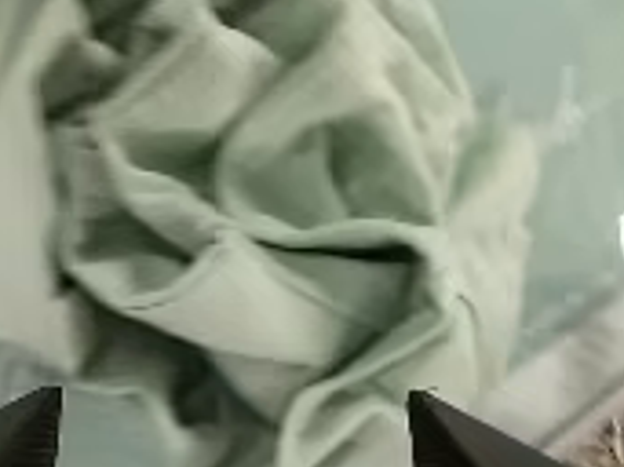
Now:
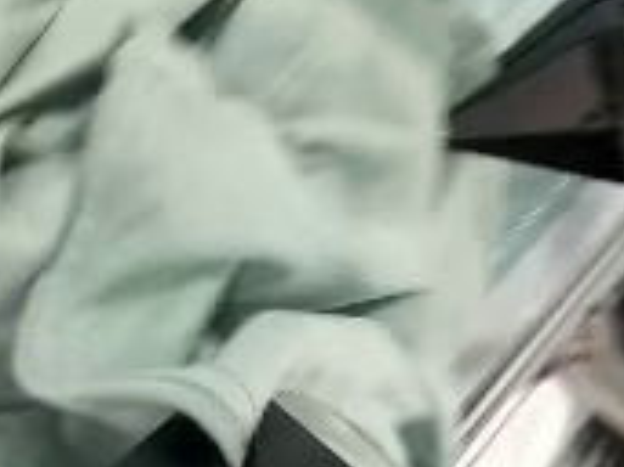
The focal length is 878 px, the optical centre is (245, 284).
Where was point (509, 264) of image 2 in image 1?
[523, 359]
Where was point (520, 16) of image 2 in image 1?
[535, 125]
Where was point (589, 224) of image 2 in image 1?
[605, 357]
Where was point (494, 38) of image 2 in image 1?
[511, 129]
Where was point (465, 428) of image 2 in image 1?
out of view
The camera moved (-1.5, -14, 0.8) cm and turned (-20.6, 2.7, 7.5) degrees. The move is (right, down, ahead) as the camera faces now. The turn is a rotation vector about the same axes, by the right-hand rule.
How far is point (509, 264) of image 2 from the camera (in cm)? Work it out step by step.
Match in image 1: (523, 359)
Lens distortion: small
Without the rotation = (523, 359) rotated by (20.6, -2.7, -7.5) degrees = (475, 3)
Shift in y = 3 - 264 = -261 px
Pixels from centre = 3 - 284 = -281 px
Depth = (focal length * move down - pixels from centre * move ahead) / shift = (878 * (-14) - (-281) * 0.8) / (-261) = (-12292 - (-224.8)) / (-261) = -12067.2 / (-261) = 46.2 cm
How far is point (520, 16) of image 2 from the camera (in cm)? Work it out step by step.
Match in image 1: (535, 125)
Lens distortion: small
Without the rotation = (535, 125) rotated by (20.6, -2.7, -7.5) degrees = (481, -276)
Shift in y = -276 - 16 = -292 px
Pixels from centre = -276 - 284 = -560 px
Depth = (focal length * move down - pixels from centre * move ahead) / shift = (878 * (-14) - (-560) * 0.8) / (-292) = (-12292 - (-448)) / (-292) = -11844 / (-292) = 40.6 cm
